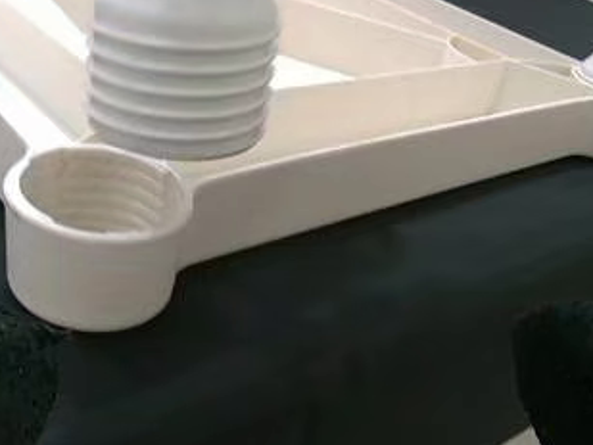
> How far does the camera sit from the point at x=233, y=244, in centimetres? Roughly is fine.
Roughly 28 centimetres
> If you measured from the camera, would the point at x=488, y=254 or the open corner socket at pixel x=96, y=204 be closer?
The open corner socket at pixel x=96, y=204
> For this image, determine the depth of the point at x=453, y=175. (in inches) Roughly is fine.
Roughly 15 inches
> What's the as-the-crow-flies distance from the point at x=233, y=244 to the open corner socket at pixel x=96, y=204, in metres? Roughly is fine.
Roughly 0.06 metres
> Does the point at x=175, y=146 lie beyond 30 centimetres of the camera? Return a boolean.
False
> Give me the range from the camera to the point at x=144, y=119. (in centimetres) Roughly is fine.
Roughly 21 centimetres
